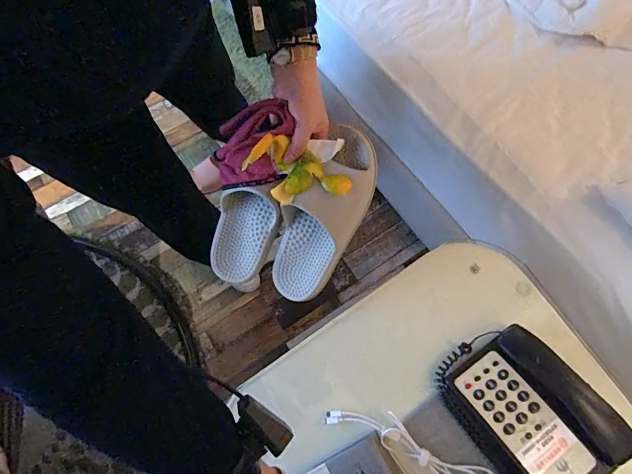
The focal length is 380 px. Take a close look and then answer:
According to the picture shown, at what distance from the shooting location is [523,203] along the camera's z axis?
763mm

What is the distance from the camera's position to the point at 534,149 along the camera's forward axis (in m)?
0.79

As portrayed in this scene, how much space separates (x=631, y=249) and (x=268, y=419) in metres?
0.71

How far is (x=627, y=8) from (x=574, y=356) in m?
0.85

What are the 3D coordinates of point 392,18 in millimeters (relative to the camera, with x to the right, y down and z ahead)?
(185, -532, 919)

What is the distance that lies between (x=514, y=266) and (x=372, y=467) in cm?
40.0

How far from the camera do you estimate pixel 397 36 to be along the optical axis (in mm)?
901

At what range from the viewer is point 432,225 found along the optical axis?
1060 mm

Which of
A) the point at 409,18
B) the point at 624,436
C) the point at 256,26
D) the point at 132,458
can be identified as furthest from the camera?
the point at 132,458

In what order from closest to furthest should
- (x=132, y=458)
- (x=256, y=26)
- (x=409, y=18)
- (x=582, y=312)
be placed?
1. (x=256, y=26)
2. (x=582, y=312)
3. (x=409, y=18)
4. (x=132, y=458)

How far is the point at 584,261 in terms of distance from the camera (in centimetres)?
71.6

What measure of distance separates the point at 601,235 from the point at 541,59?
44.2 cm

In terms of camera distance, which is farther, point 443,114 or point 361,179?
point 443,114

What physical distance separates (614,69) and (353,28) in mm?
624

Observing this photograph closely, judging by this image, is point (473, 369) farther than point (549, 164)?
No

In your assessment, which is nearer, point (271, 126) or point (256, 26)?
point (256, 26)

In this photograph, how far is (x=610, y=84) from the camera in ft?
2.89

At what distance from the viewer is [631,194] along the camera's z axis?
70.7cm

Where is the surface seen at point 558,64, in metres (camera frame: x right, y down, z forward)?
(0.565, -0.403, 0.881)

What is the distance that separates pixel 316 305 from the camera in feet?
3.91

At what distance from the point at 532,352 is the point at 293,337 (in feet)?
2.35

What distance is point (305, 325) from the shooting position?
1161 millimetres

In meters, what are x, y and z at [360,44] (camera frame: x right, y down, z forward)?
(0.108, -0.473, 0.927)
